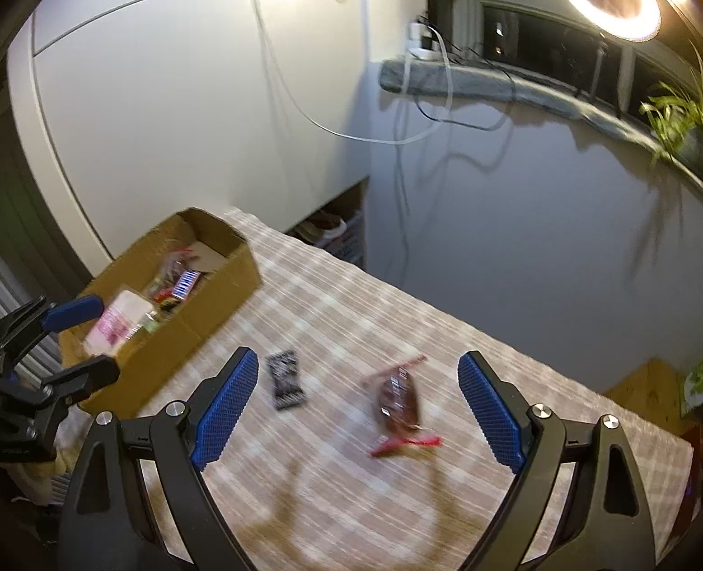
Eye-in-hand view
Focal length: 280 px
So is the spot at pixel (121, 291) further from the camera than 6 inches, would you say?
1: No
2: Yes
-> 2: Yes
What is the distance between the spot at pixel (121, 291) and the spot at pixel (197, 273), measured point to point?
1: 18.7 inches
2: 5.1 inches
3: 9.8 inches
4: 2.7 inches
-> 2: 5.1 inches
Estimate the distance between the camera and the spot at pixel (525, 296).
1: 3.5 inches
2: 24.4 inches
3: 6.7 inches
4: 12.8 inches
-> 2: 24.4 inches
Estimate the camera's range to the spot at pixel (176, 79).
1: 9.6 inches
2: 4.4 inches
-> 1: 9.6 inches
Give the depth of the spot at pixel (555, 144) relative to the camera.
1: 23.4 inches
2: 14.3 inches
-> 2: 14.3 inches
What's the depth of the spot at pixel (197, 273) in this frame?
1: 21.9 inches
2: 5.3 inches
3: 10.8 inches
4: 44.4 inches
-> 3: 10.8 inches
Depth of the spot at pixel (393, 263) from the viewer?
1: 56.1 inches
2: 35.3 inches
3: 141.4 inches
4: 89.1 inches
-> 2: 35.3 inches
